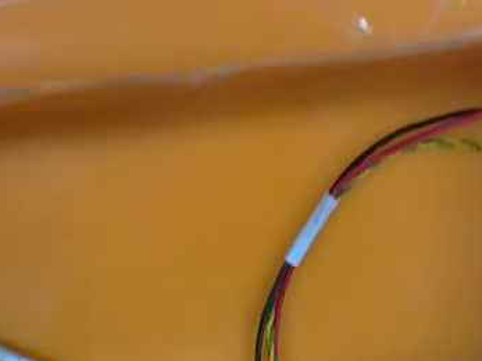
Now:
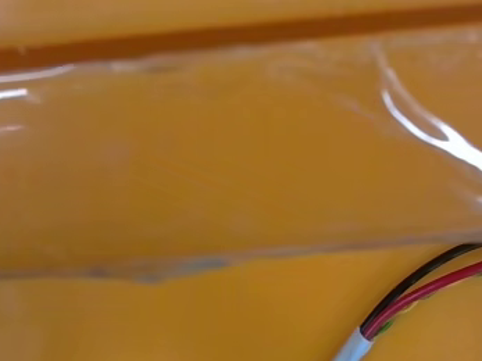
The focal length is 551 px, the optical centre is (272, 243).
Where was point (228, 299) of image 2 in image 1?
[236, 169]
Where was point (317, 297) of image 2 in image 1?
[298, 167]
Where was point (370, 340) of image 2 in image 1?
[336, 199]
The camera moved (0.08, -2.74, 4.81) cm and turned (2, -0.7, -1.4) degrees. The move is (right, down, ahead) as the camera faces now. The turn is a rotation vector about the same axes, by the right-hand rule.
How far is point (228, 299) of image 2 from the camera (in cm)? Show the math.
Same point in image 1: (236, 169)
Lens distortion: small
Corrected for the turn = (236, 169) rotated by (-2, 0.7, 1.4) degrees = (244, 188)
Disparity in y = 188 - 299 = -111 px
Pixels from centre = 188 - 243 = -55 px
Depth = (focal length · move down - pixels from centre · move ahead) / disparity = (551 · (-2.74) - (-55) · 4.81) / (-111) = (-1509.74 - (-264.55)) / (-111) = -1245.19 / (-111) = 11.2 cm
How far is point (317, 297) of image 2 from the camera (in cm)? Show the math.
Same point in image 1: (298, 167)
Lens distortion: small
Corrected for the turn = (298, 167) rotated by (-2, 0.7, 1.4) degrees = (306, 187)
Disparity in y = 187 - 297 = -110 px
Pixels from centre = 187 - 243 = -56 px
Depth = (focal length · move down - pixels from centre · move ahead) / disparity = (551 · (-2.74) - (-56) · 4.81) / (-110) = (-1509.74 - (-269.36)) / (-110) = -1240.38 / (-110) = 11.3 cm
